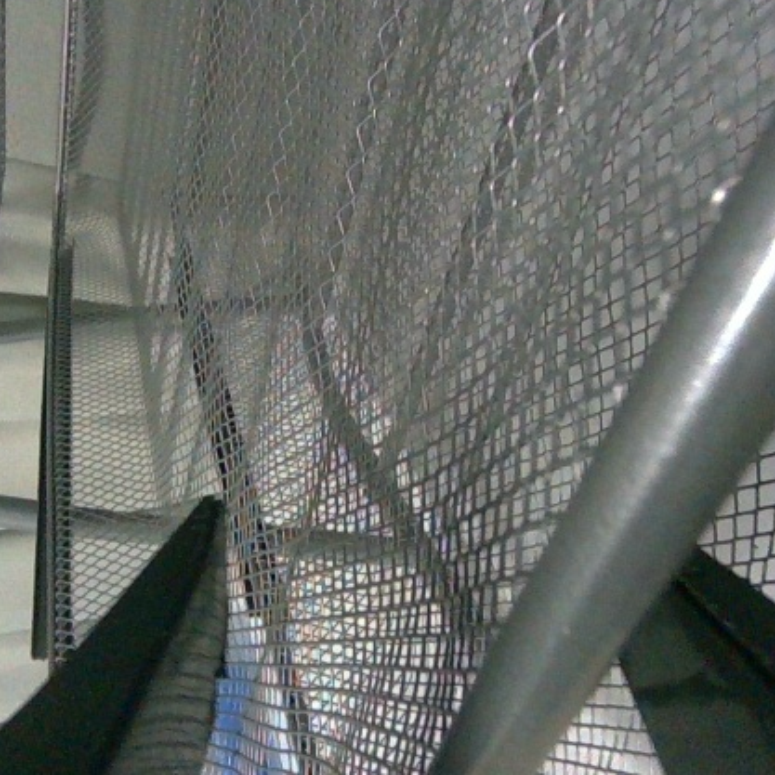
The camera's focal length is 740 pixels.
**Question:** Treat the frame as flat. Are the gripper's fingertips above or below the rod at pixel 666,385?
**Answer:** below

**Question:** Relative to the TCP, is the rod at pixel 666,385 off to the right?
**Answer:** yes

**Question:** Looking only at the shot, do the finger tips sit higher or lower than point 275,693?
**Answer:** higher

